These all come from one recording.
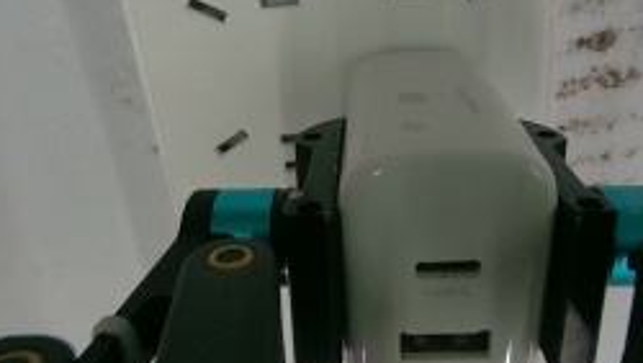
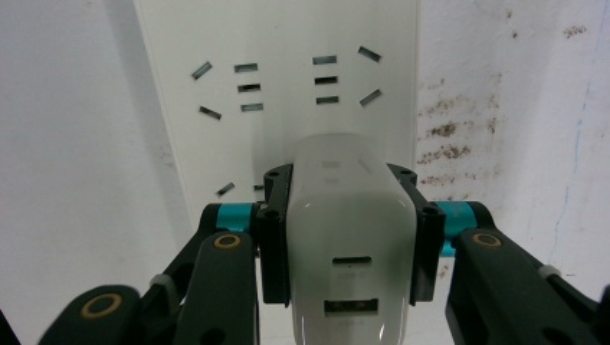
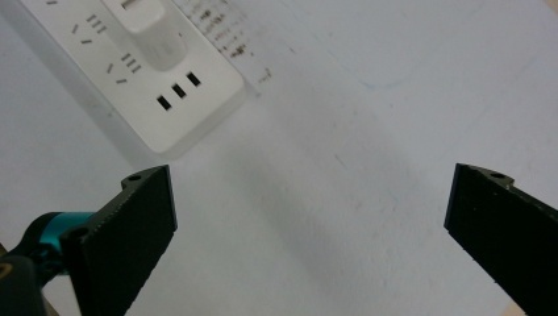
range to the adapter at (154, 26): 21.6 cm
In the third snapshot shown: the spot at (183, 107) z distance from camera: 21.1 cm
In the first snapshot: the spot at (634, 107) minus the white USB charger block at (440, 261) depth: 7.0 cm
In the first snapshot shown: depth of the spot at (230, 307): 6.4 cm
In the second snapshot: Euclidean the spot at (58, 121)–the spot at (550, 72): 21.1 cm
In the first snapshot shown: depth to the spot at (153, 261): 17.2 cm
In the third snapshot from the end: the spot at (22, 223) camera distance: 16.7 cm
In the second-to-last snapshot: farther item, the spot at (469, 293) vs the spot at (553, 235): The spot at (553, 235)
